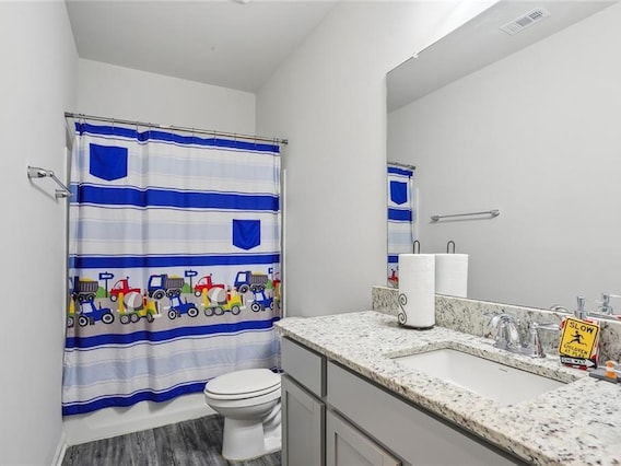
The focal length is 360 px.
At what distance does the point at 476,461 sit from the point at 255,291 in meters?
2.02

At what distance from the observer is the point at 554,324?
3.45ft

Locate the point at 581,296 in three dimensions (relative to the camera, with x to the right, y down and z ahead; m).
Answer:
(0.76, 0.18, 1.02)

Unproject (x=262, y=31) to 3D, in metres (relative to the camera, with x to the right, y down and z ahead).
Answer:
(-0.32, -1.33, 2.37)

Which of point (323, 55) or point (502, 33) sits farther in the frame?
point (323, 55)

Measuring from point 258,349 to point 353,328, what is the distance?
1.38m

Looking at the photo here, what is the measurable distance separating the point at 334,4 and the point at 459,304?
6.02ft

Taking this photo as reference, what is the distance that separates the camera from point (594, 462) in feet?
1.74

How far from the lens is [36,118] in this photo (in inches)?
57.4

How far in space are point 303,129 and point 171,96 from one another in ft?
4.35

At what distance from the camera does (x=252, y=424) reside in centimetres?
200

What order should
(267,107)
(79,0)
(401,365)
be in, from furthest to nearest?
(267,107)
(79,0)
(401,365)

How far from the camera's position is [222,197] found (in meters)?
2.50

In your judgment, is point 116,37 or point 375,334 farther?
point 116,37

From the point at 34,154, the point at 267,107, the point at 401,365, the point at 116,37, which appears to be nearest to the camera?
the point at 401,365

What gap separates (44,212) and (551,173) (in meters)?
2.00

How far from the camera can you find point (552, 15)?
1101 millimetres

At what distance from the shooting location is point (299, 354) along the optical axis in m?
1.33

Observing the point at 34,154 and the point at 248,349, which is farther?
the point at 248,349

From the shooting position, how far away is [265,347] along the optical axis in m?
2.60

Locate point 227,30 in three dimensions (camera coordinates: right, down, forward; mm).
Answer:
(-543, -1332, 2345)

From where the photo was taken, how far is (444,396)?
2.51ft

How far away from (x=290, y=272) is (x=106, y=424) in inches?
58.9
